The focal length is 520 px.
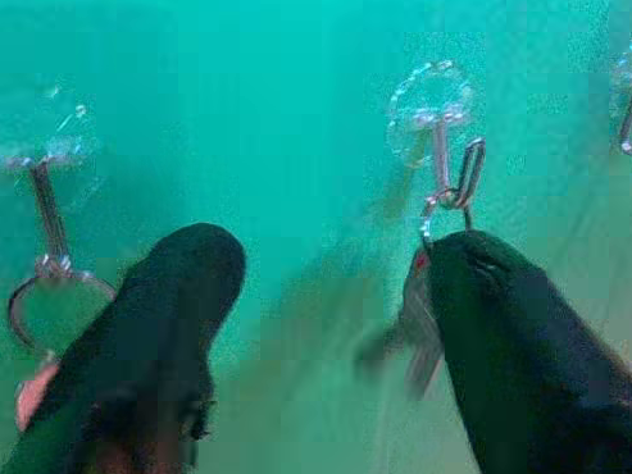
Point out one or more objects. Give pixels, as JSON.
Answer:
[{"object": "clear suction hook", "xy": [435, 121]}]

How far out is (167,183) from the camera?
107 mm

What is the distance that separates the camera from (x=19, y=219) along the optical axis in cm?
9.5

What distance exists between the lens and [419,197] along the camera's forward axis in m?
0.142

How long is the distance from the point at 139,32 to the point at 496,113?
9.5 cm

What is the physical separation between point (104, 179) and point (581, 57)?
5.23 inches

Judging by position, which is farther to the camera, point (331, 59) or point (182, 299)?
point (331, 59)

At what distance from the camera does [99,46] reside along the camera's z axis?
89mm

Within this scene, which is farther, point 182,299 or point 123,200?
point 123,200

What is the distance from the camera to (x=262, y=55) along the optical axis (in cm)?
10.4

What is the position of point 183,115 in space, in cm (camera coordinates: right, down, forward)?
(-2.6, -2.4, 10.2)

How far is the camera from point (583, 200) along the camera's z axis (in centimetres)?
18.2

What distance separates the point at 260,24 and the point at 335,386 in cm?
11.3

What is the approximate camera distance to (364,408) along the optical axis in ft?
0.600

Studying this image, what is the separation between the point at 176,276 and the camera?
81mm

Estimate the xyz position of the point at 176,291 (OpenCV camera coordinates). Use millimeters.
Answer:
(-21, 8, 77)

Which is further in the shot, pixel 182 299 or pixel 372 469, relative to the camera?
pixel 372 469
